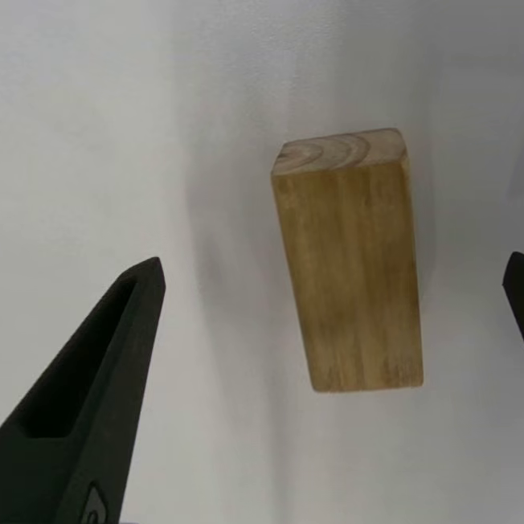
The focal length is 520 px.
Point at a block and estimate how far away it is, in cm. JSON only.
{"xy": [339, 175], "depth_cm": 10.3}
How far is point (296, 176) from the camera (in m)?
0.104
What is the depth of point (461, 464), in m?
0.181
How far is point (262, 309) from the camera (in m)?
0.159
